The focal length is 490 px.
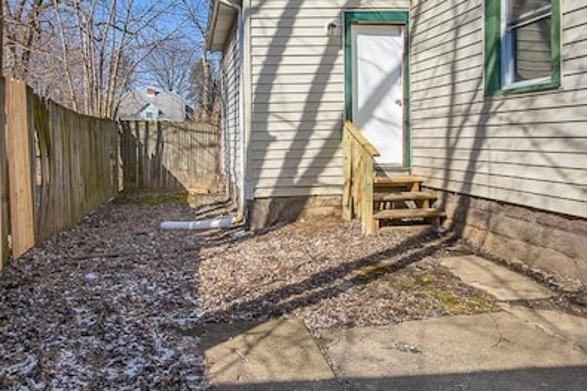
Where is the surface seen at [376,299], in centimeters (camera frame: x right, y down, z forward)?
(59, 75, 384)

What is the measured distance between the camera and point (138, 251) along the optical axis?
5352 mm

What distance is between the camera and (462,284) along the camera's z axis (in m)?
4.19

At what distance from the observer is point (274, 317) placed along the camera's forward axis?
11.5ft

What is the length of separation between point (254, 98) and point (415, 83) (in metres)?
2.07

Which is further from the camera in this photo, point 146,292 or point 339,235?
point 339,235

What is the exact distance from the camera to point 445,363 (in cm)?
287

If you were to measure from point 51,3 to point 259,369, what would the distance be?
11613 millimetres

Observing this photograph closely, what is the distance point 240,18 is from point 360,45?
5.46ft

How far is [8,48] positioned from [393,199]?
10.9 m

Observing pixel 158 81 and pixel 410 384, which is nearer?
pixel 410 384

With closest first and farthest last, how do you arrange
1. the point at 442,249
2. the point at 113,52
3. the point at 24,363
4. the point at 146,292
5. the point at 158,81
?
the point at 24,363 < the point at 146,292 < the point at 442,249 < the point at 113,52 < the point at 158,81

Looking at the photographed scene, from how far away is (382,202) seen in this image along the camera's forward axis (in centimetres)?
615

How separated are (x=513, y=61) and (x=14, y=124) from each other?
4.76 metres

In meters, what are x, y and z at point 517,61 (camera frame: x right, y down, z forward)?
(2.09, -1.27, 4.82)

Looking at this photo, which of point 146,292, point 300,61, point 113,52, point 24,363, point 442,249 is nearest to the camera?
point 24,363

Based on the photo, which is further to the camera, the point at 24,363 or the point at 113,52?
the point at 113,52

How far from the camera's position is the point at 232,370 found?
8.89 feet

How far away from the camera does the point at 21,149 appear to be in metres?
4.51

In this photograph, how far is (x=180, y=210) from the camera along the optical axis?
29.1ft

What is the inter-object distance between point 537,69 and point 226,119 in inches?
275

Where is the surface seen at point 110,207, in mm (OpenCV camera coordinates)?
(-3475, 225, 9111)

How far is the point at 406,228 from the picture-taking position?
233 inches
